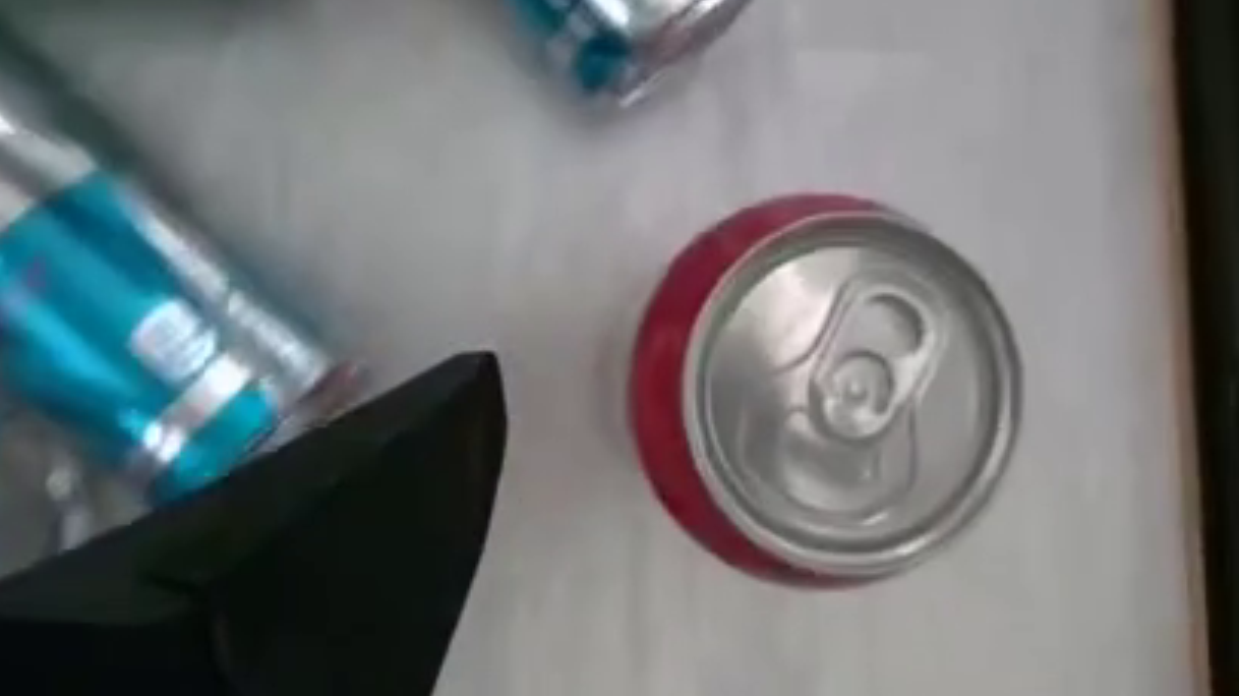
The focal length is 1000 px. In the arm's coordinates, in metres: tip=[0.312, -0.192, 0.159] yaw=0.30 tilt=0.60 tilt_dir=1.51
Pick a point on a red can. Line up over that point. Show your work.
Red can: at (822, 364)
Going straight down, the gripper lands at: (761, 421)
Offset right in the image ≈ 0.010 m
Offset up in the image ≈ 0.008 m
Image right, in the arm's axes = (cos(yaw), sin(yaw)) = (cos(0.30), sin(0.30)) = (0.955, 0.296)
Image up, in the arm's axes = (-sin(yaw), cos(yaw)) = (-0.296, 0.955)
Move = offset right * image right + offset up * image up = 0.010 * (0.955, 0.296) + 0.008 * (-0.296, 0.955) = (0.007, 0.011) m
Goal = tip + move = (0.312, -0.192) + (0.007, 0.011) = (0.319, -0.181) m
Length of the move = sqrt(0.007^2 + 0.011^2) = 0.013 m
Lined up before the move (within 0.02 m)? 0.013 < 0.02, so yes
